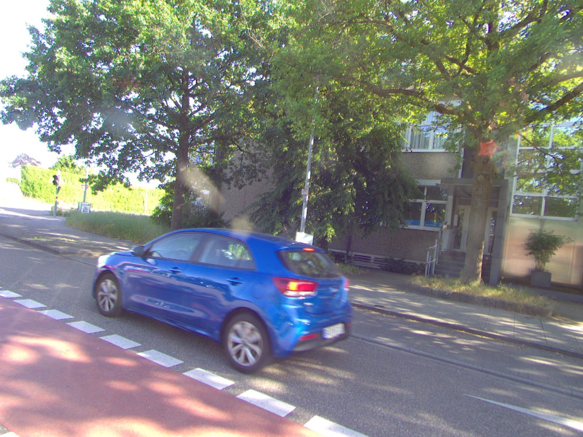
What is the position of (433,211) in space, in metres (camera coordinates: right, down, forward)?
(8.21, -0.39, 22.02)

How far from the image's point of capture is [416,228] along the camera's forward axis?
62.9ft

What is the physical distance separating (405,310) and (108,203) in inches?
2893

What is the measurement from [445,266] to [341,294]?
1320 cm

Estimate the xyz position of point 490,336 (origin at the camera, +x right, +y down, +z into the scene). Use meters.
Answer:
(3.67, 2.10, 6.97)

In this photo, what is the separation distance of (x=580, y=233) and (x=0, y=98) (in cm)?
2252

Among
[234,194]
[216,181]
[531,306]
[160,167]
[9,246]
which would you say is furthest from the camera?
[234,194]

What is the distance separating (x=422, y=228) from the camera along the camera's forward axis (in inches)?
749

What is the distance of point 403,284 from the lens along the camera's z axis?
478 inches

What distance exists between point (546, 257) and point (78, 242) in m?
17.3

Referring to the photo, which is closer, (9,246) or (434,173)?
(9,246)

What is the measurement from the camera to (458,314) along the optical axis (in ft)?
27.4

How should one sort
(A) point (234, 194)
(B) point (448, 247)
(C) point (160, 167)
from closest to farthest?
(B) point (448, 247) < (C) point (160, 167) < (A) point (234, 194)

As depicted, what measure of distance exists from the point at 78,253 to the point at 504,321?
11314 mm

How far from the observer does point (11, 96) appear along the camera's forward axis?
1309 cm

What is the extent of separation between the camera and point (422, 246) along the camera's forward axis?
1882cm

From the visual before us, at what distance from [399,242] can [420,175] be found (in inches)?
133

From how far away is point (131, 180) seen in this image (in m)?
19.3

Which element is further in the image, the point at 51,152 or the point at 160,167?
the point at 160,167

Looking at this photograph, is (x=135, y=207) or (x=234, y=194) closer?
(x=234, y=194)

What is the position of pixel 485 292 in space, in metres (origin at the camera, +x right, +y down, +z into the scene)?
(5.01, 1.84, 9.79)

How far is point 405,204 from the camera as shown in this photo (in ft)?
54.7

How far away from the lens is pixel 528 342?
668 cm
